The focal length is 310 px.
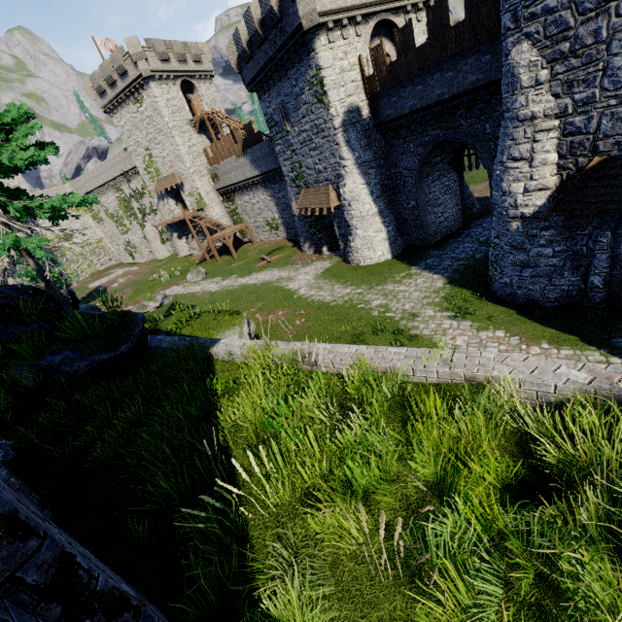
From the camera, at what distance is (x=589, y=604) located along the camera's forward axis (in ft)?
7.04

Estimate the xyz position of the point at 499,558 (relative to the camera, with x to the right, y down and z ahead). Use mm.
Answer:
(1535, 2019, 2539)

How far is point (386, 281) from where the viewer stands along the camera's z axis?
63.5ft

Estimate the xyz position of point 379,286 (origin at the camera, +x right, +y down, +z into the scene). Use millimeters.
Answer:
(4203, -1520, 19078)

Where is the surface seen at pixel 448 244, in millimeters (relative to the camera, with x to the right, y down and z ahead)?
(9396, -4549, 21250)

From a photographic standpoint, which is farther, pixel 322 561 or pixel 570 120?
pixel 570 120

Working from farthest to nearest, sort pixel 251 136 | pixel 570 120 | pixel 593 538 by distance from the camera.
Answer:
pixel 251 136, pixel 570 120, pixel 593 538

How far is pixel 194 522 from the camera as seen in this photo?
137 inches

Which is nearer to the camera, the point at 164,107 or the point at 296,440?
the point at 296,440

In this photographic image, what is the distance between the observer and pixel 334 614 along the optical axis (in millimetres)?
2590

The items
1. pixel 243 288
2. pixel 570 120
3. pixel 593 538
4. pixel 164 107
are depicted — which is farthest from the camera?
pixel 164 107

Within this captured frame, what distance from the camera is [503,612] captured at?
2133 millimetres

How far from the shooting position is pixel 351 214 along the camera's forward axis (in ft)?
70.6

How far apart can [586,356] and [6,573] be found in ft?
43.4

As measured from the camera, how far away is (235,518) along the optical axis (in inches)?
138

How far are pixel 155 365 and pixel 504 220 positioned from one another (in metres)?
13.6

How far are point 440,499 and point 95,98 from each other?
2047 inches

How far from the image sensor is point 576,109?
382 inches

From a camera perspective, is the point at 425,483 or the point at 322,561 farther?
the point at 425,483

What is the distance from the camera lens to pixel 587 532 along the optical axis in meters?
2.37

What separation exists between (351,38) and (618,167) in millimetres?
16039

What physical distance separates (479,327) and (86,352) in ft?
44.0

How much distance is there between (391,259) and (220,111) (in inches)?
1222
